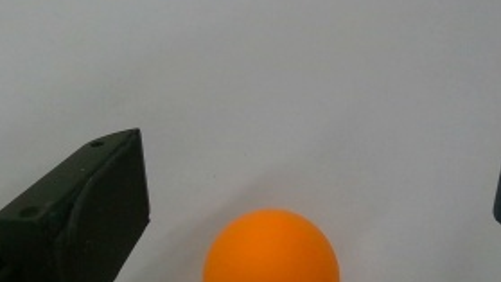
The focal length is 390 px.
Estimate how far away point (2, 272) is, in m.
0.06
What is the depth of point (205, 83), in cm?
17.5
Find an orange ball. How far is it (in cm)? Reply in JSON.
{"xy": [272, 281], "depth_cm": 10.2}
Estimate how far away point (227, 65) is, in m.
0.18
